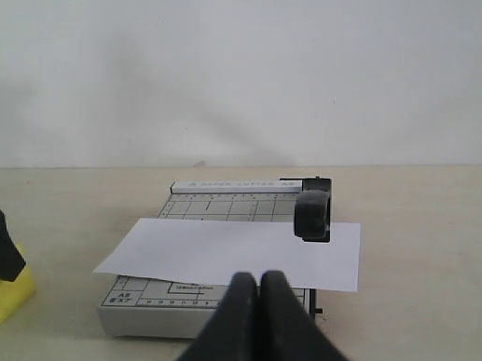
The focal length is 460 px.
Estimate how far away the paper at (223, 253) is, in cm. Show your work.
Actual size ≈ 24.2 cm
Edge pixels: (113, 251), (359, 257)
Size in pixels = √((359 - 113)² + (257 - 251)²) = 246 px
Depth = focal length · actual size / size in pixels = 460 · 24.2 / 246 = 45.3 cm
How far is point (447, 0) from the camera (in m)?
0.58
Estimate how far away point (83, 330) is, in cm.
42.4
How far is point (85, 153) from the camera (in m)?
0.76
